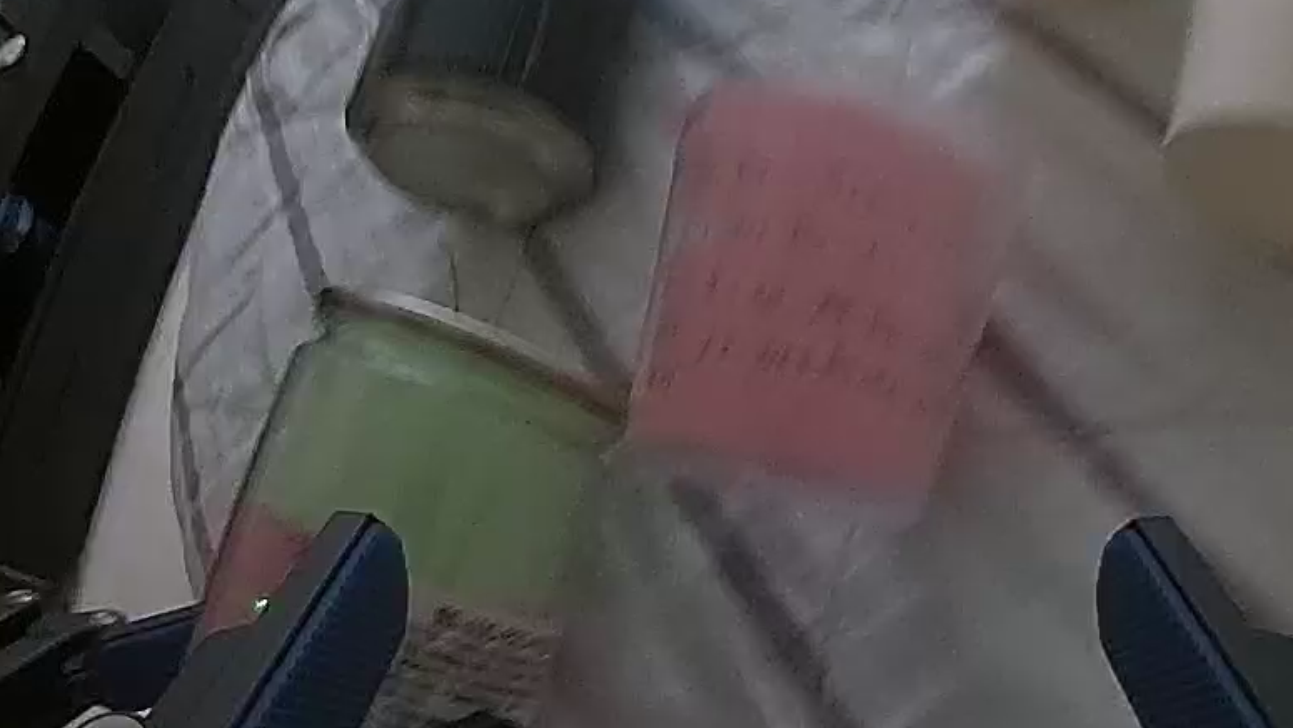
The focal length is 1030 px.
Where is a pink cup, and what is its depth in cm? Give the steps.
Pixel: (826, 273)
Edges: (784, 477), (858, 100)
Apparent size = sqrt((858 - 784)^2 + (477 - 100)^2) = 384 px
Actual size ≈ 6.3 cm
Depth = focal length * actual size / apparent size = 1030 * 6.3 / 384 = 16.9 cm
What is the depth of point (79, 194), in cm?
131.3
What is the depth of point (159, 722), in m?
0.07
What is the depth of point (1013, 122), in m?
0.23
